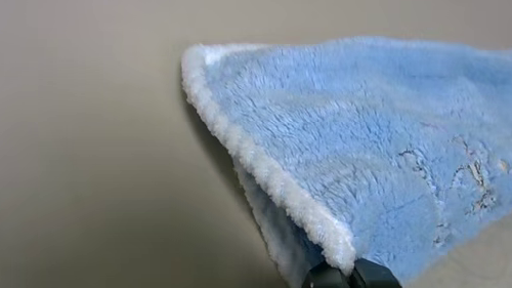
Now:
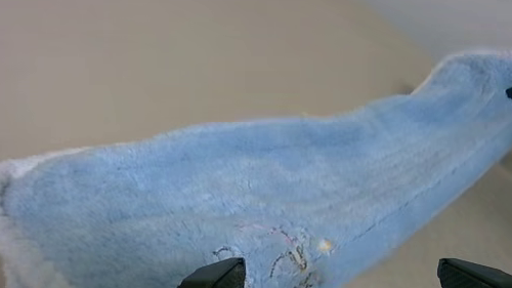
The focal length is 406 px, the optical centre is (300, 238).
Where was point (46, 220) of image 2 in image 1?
[240, 110]
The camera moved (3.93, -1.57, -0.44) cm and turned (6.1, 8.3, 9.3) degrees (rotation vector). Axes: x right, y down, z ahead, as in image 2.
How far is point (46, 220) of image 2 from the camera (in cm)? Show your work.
In image 1: (240, 110)
Lens distortion: small
Without the rotation = (240, 110) rotated by (-6.1, -8.3, -9.3) degrees = (164, 169)
Shift in x = 164 - 46 = 118 px
Pixels from centre = 164 - 300 = -136 px
Depth = (focal length * move right - pixels from centre * move ahead) / shift = (406 * 3.93 - (-136) * (-0.44)) / 118 = (1595.58 - 59.84) / 118 = 1535.74 / 118 = 13.0 cm
